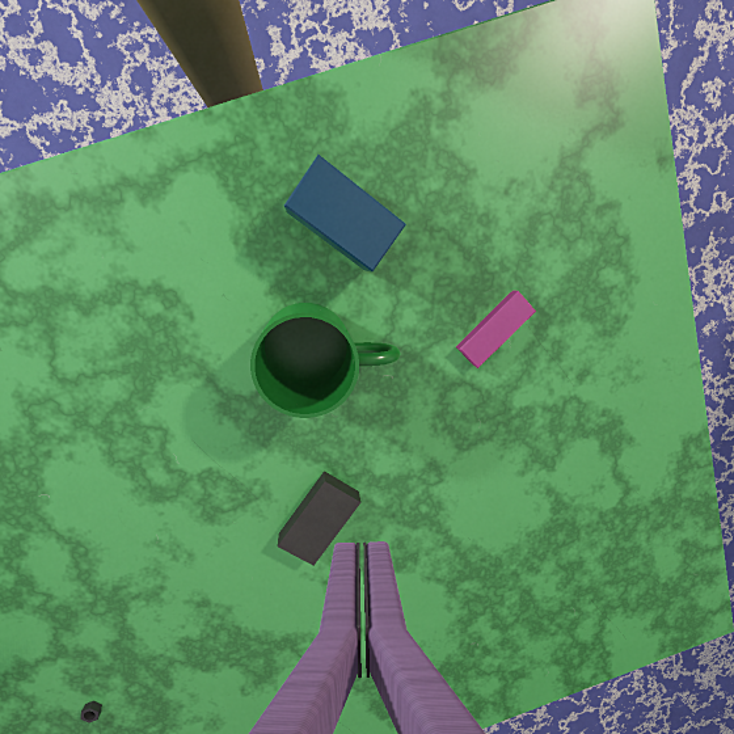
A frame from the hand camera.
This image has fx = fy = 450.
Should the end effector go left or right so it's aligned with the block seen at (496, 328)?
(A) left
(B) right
(B) right
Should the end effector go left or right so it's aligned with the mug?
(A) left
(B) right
(A) left
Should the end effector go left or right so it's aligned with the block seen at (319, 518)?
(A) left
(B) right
(A) left
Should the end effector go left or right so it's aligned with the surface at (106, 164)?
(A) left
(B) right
(A) left
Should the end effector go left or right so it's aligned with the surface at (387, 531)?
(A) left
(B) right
(B) right
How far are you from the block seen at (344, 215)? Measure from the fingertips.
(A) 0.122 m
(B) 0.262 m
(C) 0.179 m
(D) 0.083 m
(B) 0.262 m
